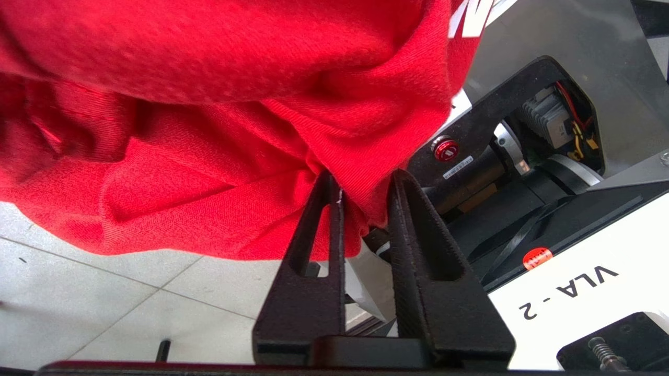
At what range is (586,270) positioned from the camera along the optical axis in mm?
198

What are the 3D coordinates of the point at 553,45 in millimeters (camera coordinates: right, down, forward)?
(212, -140, 324)

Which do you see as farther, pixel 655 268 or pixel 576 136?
pixel 576 136

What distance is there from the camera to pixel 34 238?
645 mm

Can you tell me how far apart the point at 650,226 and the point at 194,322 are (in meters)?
1.043

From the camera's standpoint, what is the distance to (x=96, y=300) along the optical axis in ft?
2.639

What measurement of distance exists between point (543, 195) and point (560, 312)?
15.4cm

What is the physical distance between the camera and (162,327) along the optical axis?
0.946m

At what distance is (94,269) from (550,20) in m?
0.906

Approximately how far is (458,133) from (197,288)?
2.543 ft

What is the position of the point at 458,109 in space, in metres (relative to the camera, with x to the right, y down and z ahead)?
(0.126, -0.082, 0.343)

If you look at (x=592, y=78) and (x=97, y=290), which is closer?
(x=592, y=78)

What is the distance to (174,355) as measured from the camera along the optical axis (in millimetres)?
1063

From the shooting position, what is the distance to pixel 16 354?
0.846 m

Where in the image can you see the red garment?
[209,131]

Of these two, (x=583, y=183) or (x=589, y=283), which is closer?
(x=589, y=283)

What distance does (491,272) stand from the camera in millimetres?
245

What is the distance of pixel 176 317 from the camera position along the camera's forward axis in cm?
93.6
